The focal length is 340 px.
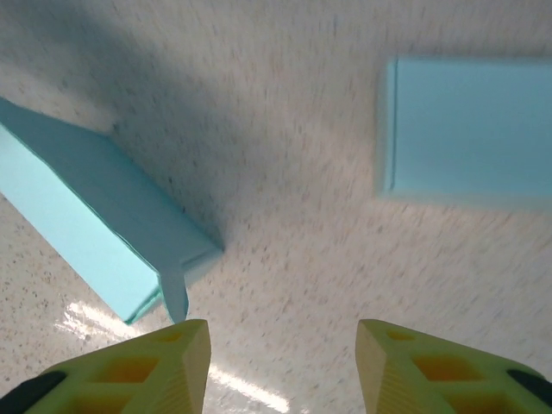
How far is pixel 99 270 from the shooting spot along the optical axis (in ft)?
0.642

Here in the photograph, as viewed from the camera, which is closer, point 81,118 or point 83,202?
point 83,202

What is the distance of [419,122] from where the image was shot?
25.4cm

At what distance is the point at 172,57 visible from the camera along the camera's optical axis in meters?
0.308

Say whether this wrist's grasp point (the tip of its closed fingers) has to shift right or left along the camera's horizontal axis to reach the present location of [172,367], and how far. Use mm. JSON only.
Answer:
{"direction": "left", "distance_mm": 22}

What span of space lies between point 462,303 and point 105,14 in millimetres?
415

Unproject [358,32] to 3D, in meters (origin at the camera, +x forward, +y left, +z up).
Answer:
(0.303, -0.073, 0.161)

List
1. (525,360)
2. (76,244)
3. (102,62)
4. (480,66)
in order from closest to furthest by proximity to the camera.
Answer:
(76,244) → (480,66) → (525,360) → (102,62)

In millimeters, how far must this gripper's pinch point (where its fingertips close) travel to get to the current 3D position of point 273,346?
213

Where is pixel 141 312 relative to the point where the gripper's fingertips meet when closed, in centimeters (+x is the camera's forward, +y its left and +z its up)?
(10.2, 8.0, -2.5)

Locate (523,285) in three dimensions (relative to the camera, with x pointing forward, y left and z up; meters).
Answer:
(0.285, -0.210, -0.064)

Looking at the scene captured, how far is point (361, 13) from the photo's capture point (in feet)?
0.996

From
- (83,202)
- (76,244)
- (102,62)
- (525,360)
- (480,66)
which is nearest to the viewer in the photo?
(83,202)

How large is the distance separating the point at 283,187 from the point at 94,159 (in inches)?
5.82

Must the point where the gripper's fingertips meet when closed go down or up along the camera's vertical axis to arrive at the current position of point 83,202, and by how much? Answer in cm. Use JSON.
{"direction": "up", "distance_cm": 3.9}

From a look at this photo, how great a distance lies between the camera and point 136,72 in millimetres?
309

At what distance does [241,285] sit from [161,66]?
21.2 cm

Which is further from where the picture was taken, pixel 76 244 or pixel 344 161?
pixel 344 161

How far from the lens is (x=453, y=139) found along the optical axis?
0.825ft

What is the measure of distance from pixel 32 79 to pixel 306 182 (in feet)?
0.897

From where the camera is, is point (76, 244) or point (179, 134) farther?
point (179, 134)

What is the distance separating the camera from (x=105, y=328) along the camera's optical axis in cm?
29.6

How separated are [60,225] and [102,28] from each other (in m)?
0.216

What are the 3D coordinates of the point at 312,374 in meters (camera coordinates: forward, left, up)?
(0.287, -0.030, -0.140)

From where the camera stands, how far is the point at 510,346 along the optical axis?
0.926 feet

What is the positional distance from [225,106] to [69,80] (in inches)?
5.89

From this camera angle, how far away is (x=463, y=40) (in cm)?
29.9
